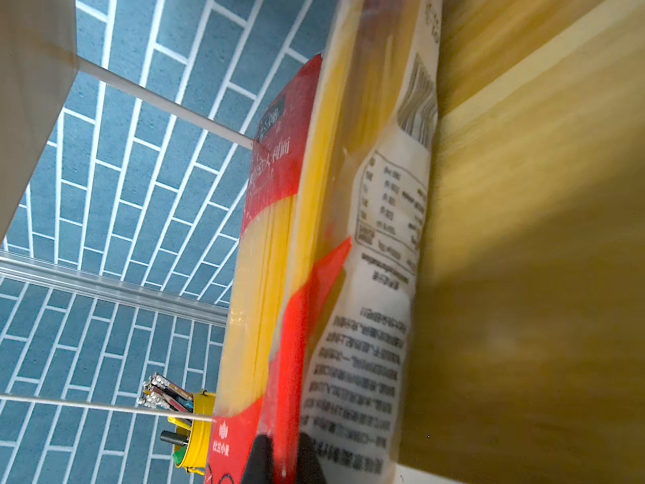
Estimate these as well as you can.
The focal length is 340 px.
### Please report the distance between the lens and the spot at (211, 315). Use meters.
0.737 m.

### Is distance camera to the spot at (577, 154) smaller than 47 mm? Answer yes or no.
No.

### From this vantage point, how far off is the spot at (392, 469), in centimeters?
9.7 cm.

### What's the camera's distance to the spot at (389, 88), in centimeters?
11.8 cm.

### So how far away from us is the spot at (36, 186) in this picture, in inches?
17.6 in.

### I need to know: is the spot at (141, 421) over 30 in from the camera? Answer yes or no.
No.

